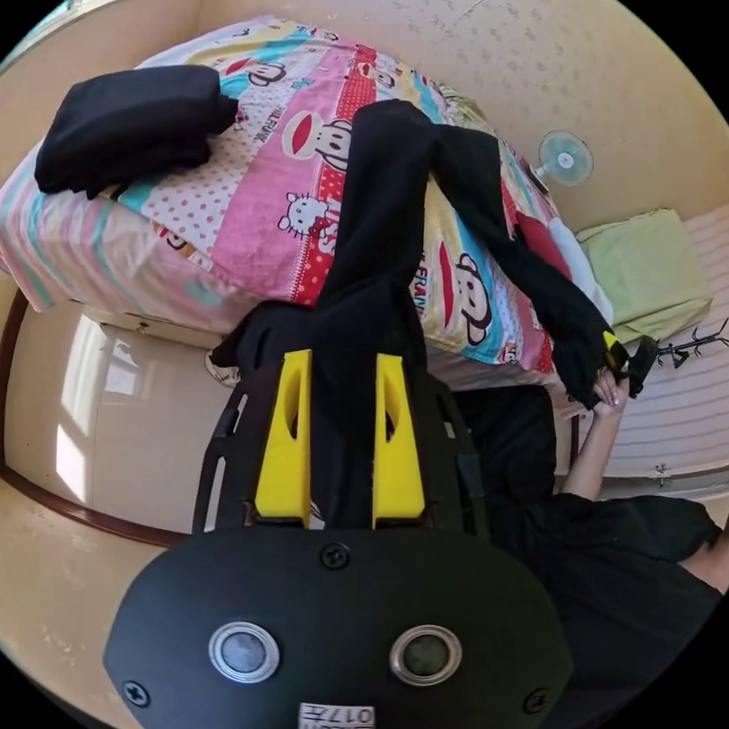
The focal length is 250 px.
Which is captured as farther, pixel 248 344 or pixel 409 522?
pixel 248 344

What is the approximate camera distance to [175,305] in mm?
345

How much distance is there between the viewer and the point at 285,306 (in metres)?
0.327

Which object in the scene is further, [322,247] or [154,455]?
[154,455]

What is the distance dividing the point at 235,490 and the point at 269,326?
0.273m

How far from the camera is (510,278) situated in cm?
54.4

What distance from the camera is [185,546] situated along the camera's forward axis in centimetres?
4.2

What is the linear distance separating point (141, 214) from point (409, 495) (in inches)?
15.29

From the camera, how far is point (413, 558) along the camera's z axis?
4.7 centimetres

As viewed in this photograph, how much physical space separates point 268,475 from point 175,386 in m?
0.854

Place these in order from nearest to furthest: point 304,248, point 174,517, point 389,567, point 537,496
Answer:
point 389,567
point 304,248
point 537,496
point 174,517

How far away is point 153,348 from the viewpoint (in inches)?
25.83

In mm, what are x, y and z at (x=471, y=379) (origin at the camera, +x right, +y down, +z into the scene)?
(268, 37, 604)

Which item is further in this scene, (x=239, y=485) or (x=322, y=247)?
(x=322, y=247)

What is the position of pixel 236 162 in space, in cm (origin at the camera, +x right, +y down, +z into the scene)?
(-19.3, -31.3, 28.3)

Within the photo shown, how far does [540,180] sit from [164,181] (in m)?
1.883

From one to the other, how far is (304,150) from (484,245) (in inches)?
18.44

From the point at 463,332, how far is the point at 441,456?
41.2cm

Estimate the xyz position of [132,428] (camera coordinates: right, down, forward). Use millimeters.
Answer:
(-760, 216, 595)

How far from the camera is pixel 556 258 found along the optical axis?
57.9cm

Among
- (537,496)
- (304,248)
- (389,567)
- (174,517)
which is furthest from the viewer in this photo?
(174,517)

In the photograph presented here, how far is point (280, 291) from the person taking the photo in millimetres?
308

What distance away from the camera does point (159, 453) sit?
63.5cm
